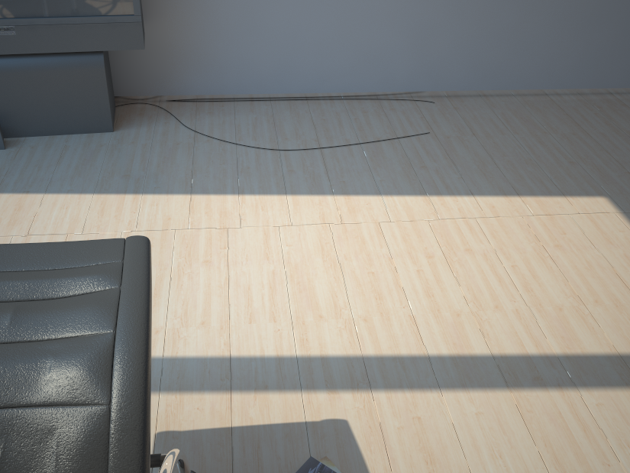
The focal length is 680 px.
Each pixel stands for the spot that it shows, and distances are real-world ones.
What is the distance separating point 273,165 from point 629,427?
7.43 ft

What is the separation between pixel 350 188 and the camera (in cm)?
366

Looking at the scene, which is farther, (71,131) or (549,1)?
(549,1)

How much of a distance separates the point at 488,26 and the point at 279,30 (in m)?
1.41

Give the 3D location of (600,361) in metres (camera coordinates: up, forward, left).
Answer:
(-0.48, 2.61, -1.10)

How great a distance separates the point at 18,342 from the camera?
5.34ft

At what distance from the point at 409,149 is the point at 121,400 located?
2912 millimetres

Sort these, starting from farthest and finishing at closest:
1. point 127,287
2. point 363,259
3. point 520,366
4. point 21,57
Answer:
point 21,57, point 363,259, point 520,366, point 127,287

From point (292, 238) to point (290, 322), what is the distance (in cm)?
60

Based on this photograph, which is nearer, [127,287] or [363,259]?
[127,287]

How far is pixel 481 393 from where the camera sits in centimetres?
245

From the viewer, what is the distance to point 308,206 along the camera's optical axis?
11.4 feet

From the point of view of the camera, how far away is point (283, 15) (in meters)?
4.34

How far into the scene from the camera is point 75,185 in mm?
3592

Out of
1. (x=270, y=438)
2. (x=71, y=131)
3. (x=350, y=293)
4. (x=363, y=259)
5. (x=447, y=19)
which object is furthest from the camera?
(x=447, y=19)

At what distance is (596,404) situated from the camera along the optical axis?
2.42 meters

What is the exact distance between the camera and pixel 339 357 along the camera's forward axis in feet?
8.47

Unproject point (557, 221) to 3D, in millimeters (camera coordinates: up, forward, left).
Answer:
(74, 3436, -1228)

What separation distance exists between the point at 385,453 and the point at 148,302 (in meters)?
0.98

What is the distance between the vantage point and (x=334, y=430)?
2.29 m

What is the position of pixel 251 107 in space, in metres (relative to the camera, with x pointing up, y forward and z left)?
(0.87, 4.53, 0.43)

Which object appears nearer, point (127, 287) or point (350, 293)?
point (127, 287)

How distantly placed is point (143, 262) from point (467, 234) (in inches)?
74.6
